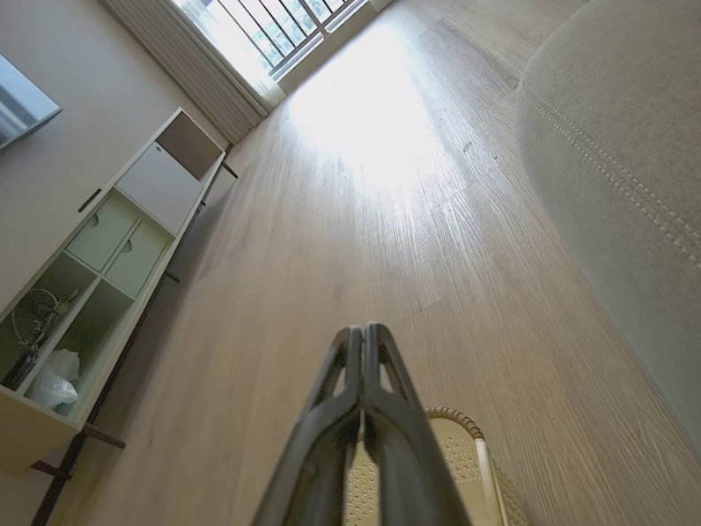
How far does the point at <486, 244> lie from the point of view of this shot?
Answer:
Maybe 827 mm.
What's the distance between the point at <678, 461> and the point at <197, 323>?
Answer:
The distance is about 1435 mm.
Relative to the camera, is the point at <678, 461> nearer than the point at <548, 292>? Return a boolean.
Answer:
true
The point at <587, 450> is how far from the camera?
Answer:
It's about 487 mm away.
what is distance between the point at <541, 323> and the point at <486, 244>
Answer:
About 230 mm, straight-line.
